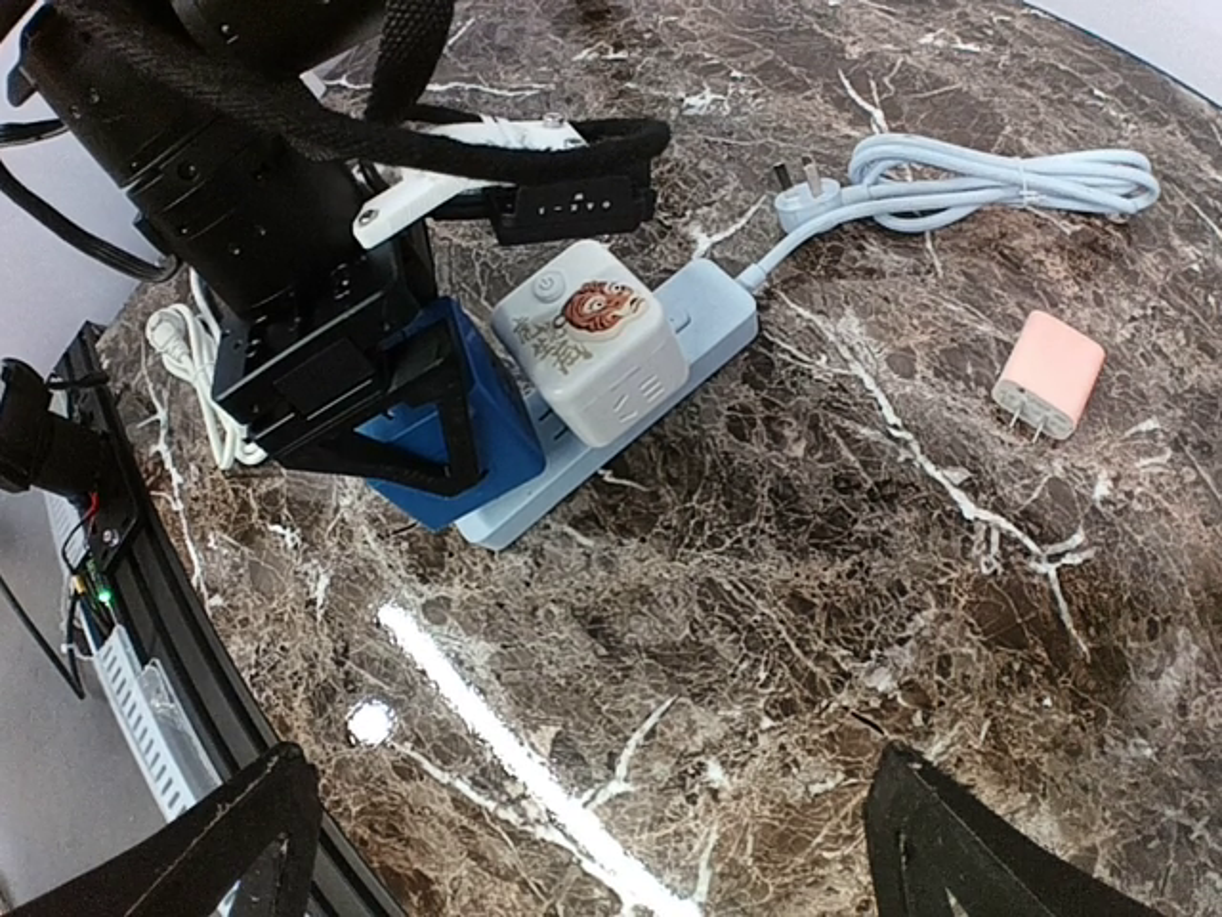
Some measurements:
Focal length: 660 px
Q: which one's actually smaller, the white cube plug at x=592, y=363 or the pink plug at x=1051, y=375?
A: the pink plug
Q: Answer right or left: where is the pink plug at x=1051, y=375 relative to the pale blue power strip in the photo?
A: right
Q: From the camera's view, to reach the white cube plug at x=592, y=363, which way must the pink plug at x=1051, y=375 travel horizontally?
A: left
